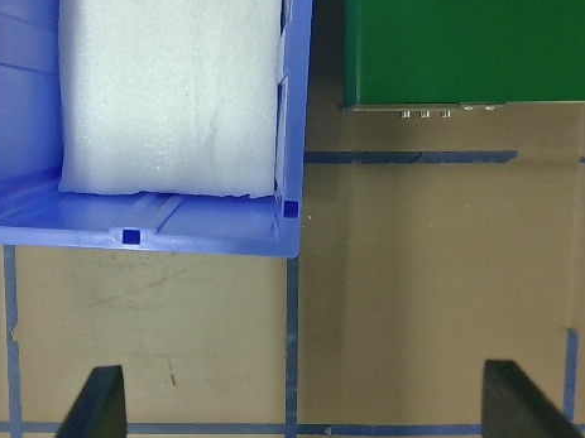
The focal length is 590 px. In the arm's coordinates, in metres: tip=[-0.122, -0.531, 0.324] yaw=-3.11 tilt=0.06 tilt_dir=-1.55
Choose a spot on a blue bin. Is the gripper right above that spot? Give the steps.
Blue bin: at (10, 115)
Going straight down, the gripper lands at: (276, 246)
Gap right in the picture: about -0.170 m
Gap up in the picture: about 0.082 m
Picture right, in the arm's axes = (cos(yaw), sin(yaw)) = (cos(-3.11), sin(-3.11)) = (-1.000, -0.032)
Picture up, in the arm's axes = (-sin(yaw), cos(yaw)) = (0.032, -1.000)
Move = gap right * picture right + gap up * picture up = -0.170 * (-1.000, -0.032) + 0.082 * (0.032, -1.000) = (0.173, -0.077) m
New position = tip + move = (-0.122, -0.531) + (0.173, -0.077) = (0.051, -0.608) m
Distance to move = sqrt(0.173^2 + (-0.077)^2) = 0.189 m
Lined up (within 0.02 m)? 0.189 >= 0.02, so no
